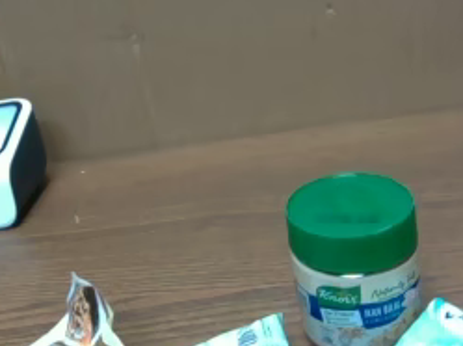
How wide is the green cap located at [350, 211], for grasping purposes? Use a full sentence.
The span of the green cap located at [350, 211] from edge to edge is 0.062 m.
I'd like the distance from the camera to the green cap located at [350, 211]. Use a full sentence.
In camera coordinates, the green cap located at [350, 211] has a depth of 0.315 m.
